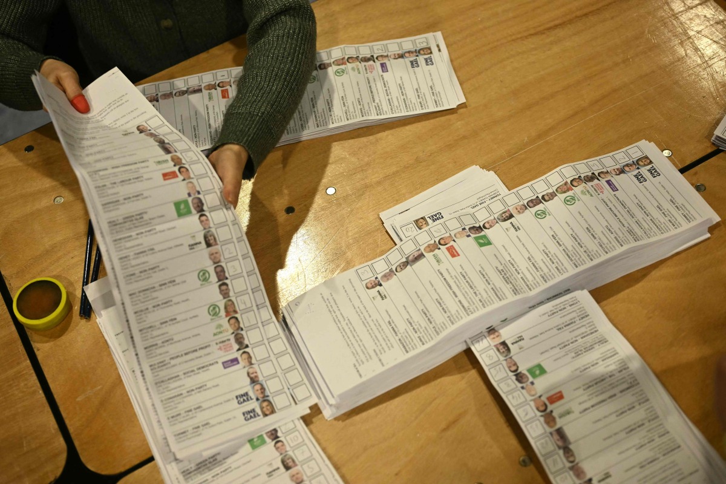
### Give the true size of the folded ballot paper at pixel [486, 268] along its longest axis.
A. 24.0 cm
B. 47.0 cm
B

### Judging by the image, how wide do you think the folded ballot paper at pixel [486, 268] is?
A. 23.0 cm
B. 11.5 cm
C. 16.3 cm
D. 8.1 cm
C

